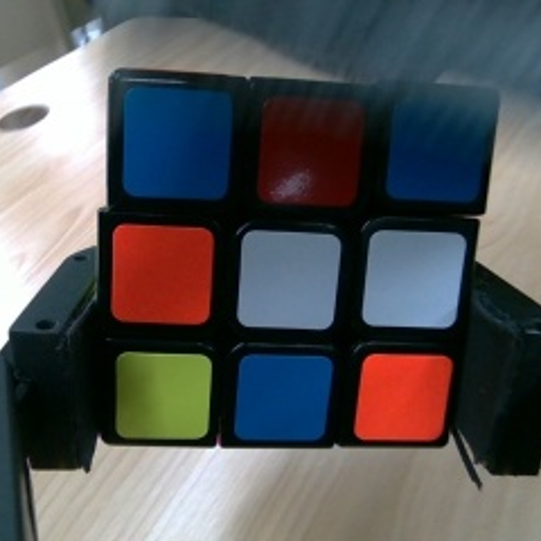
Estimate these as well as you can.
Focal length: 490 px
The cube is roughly 0.6 in across.
